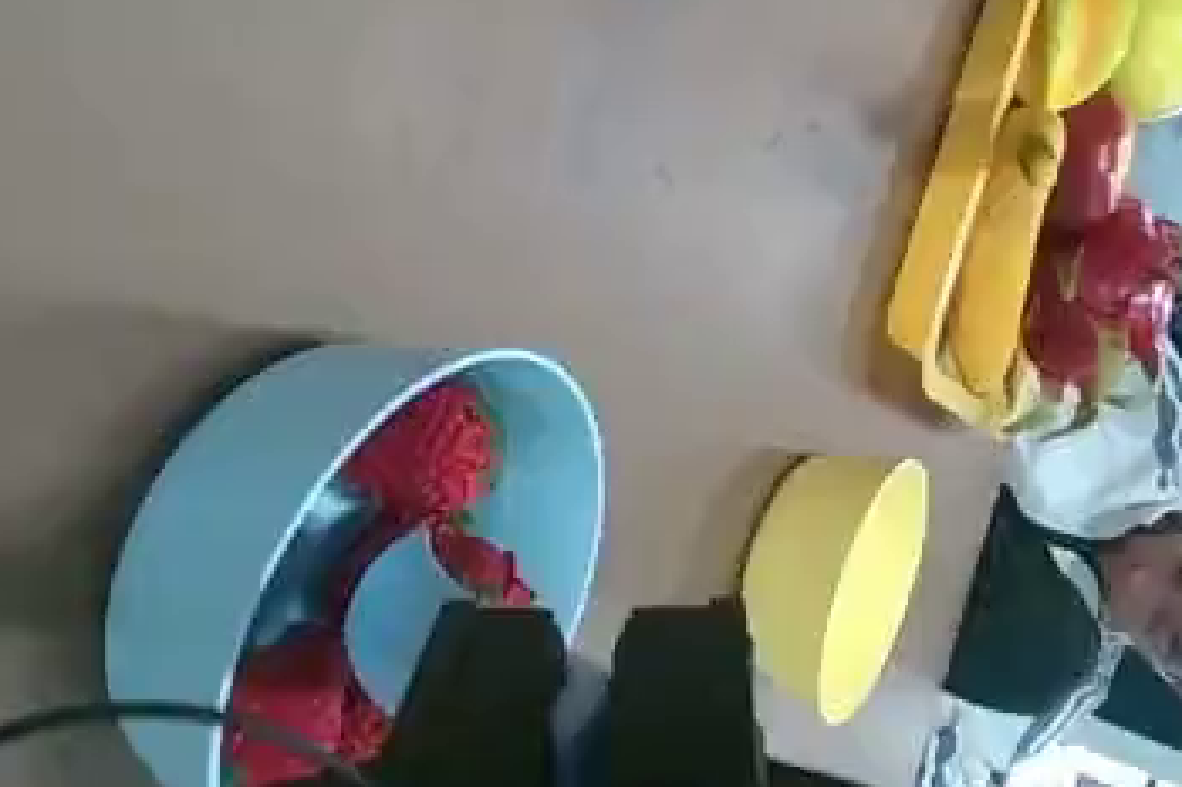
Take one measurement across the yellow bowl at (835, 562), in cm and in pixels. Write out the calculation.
Physical span ≈ 10.0 cm
Edges: (791, 690), (868, 460)
Span in pixels = √((868 - 791)² + (690 - 460)²) = 243 px
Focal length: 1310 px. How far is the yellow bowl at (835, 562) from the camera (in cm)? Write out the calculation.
Distance from the camera = focal length · physical span / span in pixels = 1310 · 10.0 / 243 = 53.9 cm
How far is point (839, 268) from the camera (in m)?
0.575
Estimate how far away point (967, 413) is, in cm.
71.2
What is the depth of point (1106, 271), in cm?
73.2
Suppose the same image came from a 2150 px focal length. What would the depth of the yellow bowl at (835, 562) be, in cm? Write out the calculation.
Distance from the camera = focal length · physical span / span in pixels = 2150 · 10.0 / 243 = 88.5 cm
